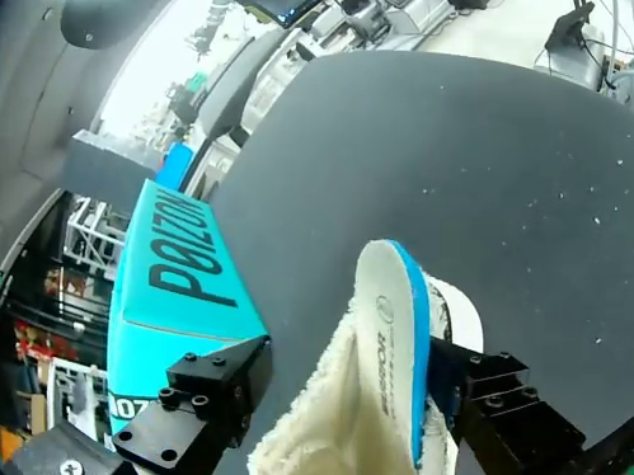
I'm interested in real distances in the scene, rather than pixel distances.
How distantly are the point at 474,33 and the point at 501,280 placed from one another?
5.933 ft

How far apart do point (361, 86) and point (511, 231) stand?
0.268 meters

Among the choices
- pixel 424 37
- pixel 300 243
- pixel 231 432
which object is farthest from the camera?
pixel 424 37

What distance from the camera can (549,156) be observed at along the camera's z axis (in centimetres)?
12.7

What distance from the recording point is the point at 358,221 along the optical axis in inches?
9.19

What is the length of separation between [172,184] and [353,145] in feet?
3.718

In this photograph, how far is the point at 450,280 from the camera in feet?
0.520

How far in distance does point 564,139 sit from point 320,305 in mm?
244

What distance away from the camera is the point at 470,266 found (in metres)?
0.151

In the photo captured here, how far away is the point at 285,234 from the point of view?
30.6 centimetres

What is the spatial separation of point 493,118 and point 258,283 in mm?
298

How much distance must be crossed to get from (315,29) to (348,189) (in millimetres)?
2982

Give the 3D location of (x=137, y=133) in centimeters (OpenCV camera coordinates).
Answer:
(-347.1, -197.2, 401.3)

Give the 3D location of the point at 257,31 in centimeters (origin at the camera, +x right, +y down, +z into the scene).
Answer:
(-119.3, -370.2, 369.8)

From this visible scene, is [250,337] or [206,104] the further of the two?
[206,104]

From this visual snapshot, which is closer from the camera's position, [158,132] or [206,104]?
[206,104]

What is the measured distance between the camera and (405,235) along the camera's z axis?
19.5 centimetres

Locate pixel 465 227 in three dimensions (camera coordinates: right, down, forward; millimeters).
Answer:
(100, -7, 162)

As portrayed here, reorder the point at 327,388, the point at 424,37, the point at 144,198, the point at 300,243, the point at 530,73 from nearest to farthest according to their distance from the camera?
the point at 327,388, the point at 530,73, the point at 300,243, the point at 144,198, the point at 424,37

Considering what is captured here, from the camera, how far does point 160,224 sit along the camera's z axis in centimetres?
33.4

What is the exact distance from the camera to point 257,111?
2.586 m

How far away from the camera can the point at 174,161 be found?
1120 millimetres

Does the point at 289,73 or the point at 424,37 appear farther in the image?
the point at 289,73
